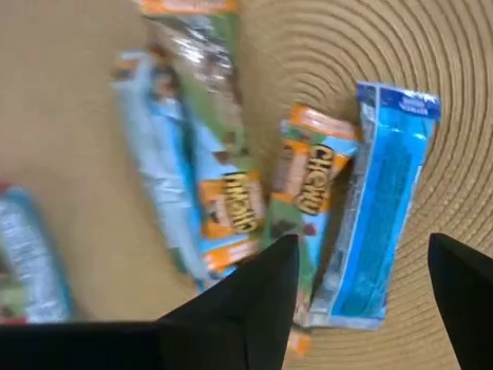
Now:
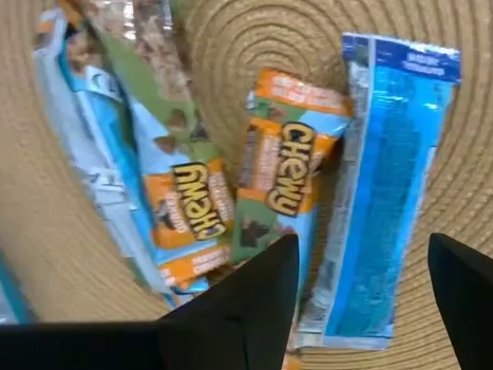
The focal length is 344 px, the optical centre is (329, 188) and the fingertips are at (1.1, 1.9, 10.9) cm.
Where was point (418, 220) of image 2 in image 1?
[407, 221]
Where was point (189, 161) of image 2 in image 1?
[236, 170]
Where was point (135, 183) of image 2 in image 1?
[190, 186]
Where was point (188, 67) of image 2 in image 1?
[240, 101]
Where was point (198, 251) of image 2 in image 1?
[234, 242]
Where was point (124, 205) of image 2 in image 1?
[180, 204]
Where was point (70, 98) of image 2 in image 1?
[147, 120]
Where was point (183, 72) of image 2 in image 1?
[237, 104]
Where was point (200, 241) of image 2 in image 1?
[236, 235]
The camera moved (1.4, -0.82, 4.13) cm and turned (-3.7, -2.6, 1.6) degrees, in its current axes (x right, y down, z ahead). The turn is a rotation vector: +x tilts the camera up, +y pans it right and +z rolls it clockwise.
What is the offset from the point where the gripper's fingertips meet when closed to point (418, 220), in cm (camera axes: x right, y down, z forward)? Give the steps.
Same point in image 1: (407, 221)
Lens distortion: small
With the camera's turn undone = (407, 221) rotated by (3.7, 2.6, -1.6) degrees = (424, 197)
Parallax in y = 197 - 220 = -23 px
Pixels from centre = 197 - 188 = 9 px
Depth = (focal length · move down - pixels from centre · move ahead) / parallax = (344 · (-0.82) - 9 · 4.13) / (-23) = (-282.08 - 37.17) / (-23) = -319.25 / (-23) = 13.9 cm
Right of the camera = (x - centre x) · depth / focal length = (418 - 329) · 13.9 / 344 = 3.6 cm
Down from the camera = (y - centre y) · depth / focal length = (220 - 188) · 13.9 / 344 = 1.3 cm
From the fingertips = (right, down, depth) - fingertips = (3.6, 1.3, 13.9) - (1.1, 1.9, 10.9) = (2.5, -0.6, 3.0) cm
Would closing now pinch that exact spot? no
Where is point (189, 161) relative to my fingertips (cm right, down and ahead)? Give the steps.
Same point in image 1: (236, 170)
Lens distortion: small
With the camera's turn undone = (236, 170) rotated by (3.7, 2.6, -1.6) degrees = (251, 150)
Parallax in x = 251 - 189 = 62 px
Pixels from centre = 251 - 329 = -78 px
Depth = (focal length · move right - pixels from centre · move ahead) / parallax = (344 · 1.4 - (-78) · 4.13) / 62 = (481.6 - (-322.14)) / 62 = 803.74 / 62 = 13.0 cm
Right of the camera = (x - centre x) · depth / focal length = (189 - 329) · 13.0 / 344 = -5.3 cm
Down from the camera = (y - centre y) · depth / focal length = (161 - 188) · 13.0 / 344 = -1.0 cm
From the fingertips = (right, down, depth) - fingertips = (-5.3, -1.0, 13.0) - (1.1, 1.9, 10.9) = (-6.4, -2.9, 2.1) cm
Would closing now pinch that exact spot? no
